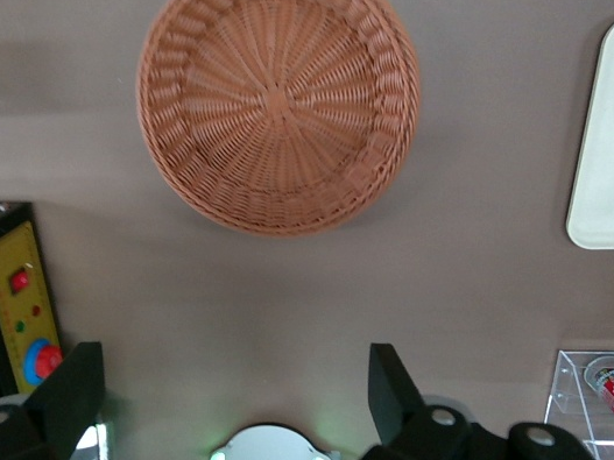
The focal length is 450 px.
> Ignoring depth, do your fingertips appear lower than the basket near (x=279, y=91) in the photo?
yes
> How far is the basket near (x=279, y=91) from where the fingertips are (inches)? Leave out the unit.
15.5
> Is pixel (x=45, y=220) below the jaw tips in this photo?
no
